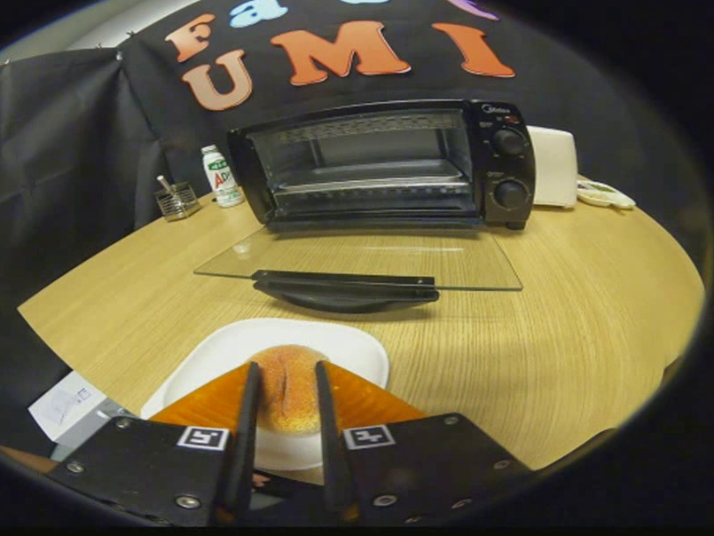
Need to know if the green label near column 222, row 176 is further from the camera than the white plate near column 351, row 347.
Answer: yes
